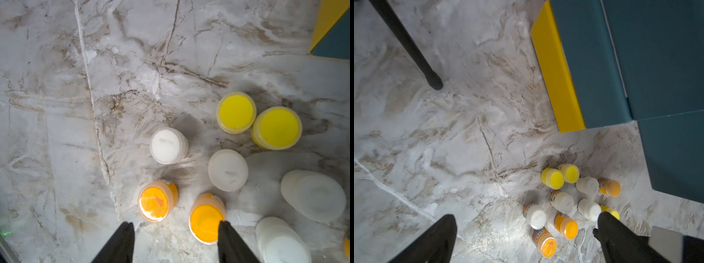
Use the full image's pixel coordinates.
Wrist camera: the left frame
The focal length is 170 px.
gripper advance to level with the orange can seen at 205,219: 3.9 cm.
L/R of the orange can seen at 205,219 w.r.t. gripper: Right.
